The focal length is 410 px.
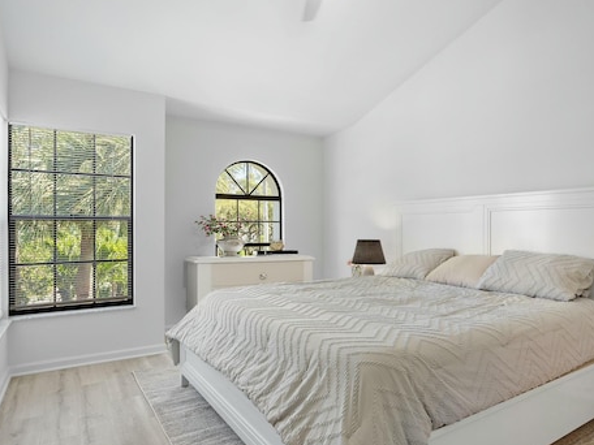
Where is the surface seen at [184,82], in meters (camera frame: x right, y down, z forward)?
(-1.03, -1.30, 3.95)

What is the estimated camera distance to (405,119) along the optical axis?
14.4 ft

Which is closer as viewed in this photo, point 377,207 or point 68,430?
point 68,430

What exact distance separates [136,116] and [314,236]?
8.63ft

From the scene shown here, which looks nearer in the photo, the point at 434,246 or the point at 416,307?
the point at 416,307

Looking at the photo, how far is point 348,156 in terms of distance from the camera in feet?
17.2

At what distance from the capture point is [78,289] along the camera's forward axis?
3.85 meters

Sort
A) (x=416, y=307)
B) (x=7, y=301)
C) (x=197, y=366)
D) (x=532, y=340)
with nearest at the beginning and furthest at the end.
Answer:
1. (x=532, y=340)
2. (x=416, y=307)
3. (x=197, y=366)
4. (x=7, y=301)

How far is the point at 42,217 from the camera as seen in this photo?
3696 millimetres

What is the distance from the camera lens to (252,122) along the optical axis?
4.96m

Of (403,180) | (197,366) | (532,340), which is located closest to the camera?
(532,340)

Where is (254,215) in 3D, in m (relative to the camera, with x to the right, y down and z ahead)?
(-0.52, -0.09, 5.30)

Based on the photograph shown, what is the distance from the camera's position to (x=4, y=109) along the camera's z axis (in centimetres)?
336

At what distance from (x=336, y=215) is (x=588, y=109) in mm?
3131

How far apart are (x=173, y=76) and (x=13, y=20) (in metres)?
1.16

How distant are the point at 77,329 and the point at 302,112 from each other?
310 cm

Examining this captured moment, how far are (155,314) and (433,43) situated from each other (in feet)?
12.1

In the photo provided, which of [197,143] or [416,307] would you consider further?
[197,143]

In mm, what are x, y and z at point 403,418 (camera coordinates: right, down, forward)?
(373, 684, 1422)

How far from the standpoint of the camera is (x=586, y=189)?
8.91ft

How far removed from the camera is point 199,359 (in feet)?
9.15

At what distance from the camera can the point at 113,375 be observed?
3.47 metres

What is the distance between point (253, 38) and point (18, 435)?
10.4 ft
